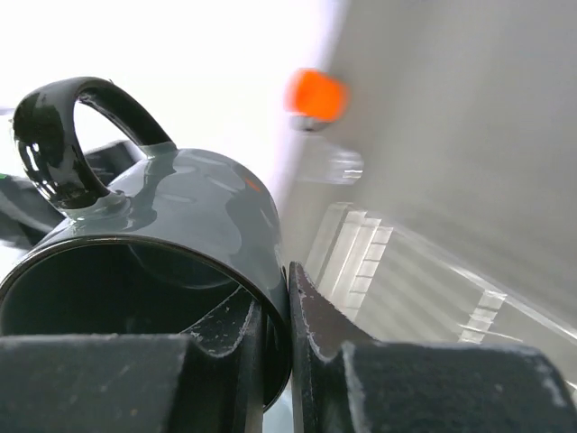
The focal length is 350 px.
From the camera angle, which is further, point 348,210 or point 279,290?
point 348,210

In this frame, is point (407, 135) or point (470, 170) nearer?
point (470, 170)

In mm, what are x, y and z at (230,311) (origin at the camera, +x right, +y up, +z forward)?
(-15, -24, 90)

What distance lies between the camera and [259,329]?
0.079 m

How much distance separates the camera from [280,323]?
0.105m

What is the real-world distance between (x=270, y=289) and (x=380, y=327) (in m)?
0.487

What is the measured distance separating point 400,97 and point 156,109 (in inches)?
20.14

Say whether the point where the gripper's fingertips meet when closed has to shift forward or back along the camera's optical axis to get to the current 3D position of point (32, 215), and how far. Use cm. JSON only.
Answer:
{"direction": "forward", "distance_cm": 15.8}

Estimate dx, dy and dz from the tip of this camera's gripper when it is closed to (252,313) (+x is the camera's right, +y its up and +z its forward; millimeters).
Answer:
(-5, -4, -60)

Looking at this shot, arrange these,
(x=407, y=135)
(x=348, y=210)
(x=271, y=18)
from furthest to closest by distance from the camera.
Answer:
1. (x=271, y=18)
2. (x=348, y=210)
3. (x=407, y=135)

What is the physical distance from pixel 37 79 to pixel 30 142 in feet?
2.460

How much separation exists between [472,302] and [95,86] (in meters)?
0.455

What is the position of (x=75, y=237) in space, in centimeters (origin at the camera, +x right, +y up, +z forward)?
(-5.5, -0.5, 9.1)

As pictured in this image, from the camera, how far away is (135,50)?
71.1 cm

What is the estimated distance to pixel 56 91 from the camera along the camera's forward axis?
92mm

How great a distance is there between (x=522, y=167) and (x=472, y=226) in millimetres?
89

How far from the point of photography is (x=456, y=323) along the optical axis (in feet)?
1.456

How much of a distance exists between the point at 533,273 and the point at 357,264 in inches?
10.91

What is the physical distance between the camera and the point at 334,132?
735mm

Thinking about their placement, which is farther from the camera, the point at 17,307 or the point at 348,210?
the point at 348,210

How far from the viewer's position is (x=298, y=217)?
800 millimetres

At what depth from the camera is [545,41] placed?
40.6 centimetres

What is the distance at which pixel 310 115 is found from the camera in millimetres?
723

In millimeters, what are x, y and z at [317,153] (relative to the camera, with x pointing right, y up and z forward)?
(64, 144, 774)

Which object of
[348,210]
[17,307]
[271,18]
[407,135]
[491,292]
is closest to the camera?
[17,307]

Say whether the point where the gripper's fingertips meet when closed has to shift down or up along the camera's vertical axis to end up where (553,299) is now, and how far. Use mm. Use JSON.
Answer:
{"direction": "down", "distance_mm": 63}

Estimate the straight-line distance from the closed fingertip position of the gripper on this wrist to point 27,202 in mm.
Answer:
281
